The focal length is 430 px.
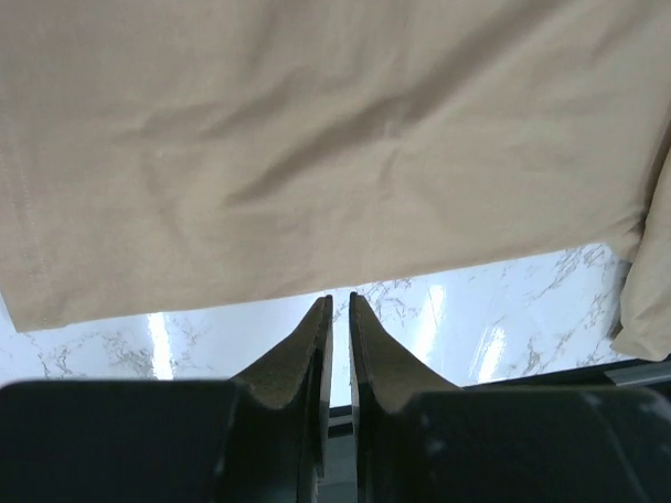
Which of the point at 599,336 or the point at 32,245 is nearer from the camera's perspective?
the point at 32,245

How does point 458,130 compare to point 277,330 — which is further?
point 277,330

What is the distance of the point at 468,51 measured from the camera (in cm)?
22.6

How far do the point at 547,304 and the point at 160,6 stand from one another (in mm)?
348

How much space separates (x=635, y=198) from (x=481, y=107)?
0.166m

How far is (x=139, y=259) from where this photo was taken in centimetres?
24.5

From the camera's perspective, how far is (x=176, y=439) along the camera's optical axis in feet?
0.104

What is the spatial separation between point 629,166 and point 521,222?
3.47 inches

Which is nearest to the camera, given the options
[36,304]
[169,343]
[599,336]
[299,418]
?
[299,418]

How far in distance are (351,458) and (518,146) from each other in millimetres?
311

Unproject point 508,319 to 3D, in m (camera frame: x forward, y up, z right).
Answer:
(0.361, -0.057, 0.146)

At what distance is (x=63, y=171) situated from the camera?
8.31 inches

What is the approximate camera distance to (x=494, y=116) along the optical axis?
0.252 meters

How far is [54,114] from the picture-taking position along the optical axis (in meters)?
0.197

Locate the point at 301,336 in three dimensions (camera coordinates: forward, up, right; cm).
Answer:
(10.5, -2.1, -0.8)

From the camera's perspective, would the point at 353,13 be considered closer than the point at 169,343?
Yes

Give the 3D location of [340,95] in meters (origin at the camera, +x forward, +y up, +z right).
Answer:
(0.224, 0.081, 0.003)

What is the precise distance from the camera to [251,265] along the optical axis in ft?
0.872

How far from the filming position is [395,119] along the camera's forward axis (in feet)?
0.783

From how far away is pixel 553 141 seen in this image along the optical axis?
27.4 centimetres

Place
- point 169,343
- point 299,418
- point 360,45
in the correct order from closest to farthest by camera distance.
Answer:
point 299,418, point 360,45, point 169,343

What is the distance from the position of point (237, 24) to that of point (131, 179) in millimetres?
92

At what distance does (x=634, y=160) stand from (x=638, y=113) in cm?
3.6
